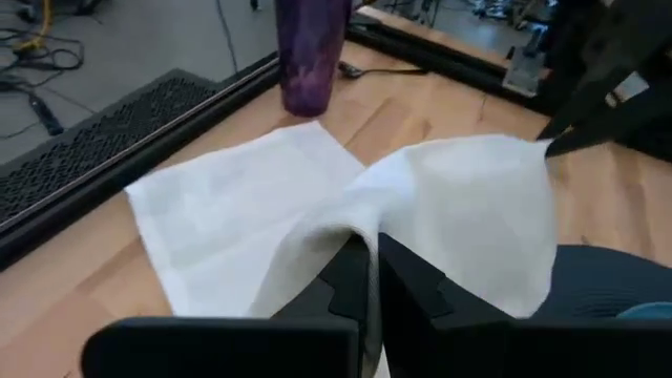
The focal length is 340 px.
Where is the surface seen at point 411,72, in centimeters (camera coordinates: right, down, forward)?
(11.9, -19.8, 56.1)

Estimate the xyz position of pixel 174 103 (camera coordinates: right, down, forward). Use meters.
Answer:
(-0.378, -0.207, 0.779)

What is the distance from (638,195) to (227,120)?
524 mm

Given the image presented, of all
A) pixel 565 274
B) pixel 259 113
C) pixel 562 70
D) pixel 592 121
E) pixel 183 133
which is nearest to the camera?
pixel 592 121

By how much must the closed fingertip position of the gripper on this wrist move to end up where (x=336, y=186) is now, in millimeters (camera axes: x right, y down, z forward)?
(-13, -26, 253)

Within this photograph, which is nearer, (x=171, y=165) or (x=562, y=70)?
(x=171, y=165)

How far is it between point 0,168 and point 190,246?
0.560m

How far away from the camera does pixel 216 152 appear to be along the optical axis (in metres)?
0.371

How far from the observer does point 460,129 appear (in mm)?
470

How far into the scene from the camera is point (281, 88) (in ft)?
1.395

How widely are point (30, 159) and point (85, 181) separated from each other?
1.515 ft

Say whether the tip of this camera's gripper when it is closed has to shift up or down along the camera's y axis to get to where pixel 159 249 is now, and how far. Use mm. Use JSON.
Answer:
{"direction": "down", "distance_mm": 29}

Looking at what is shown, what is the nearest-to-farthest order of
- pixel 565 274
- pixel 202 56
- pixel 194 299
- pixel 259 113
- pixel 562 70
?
pixel 194 299
pixel 565 274
pixel 259 113
pixel 562 70
pixel 202 56

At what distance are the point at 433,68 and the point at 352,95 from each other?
0.569 ft

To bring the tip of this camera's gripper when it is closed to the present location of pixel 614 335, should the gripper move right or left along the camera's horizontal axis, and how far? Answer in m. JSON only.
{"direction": "right", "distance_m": 0.018}

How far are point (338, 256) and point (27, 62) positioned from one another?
256.1cm

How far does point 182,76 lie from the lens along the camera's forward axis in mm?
859

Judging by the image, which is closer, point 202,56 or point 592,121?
point 592,121

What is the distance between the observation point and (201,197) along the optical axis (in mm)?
328

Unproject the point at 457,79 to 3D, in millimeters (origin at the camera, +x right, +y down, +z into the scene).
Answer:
(196, -189, 561)

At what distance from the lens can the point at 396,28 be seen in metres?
0.633

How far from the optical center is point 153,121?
0.730m

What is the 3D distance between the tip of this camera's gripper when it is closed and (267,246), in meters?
0.209

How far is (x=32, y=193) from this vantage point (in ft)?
1.850

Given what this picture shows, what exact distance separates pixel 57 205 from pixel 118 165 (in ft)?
0.194

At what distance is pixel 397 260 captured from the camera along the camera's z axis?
83 millimetres

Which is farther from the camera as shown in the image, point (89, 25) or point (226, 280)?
point (89, 25)
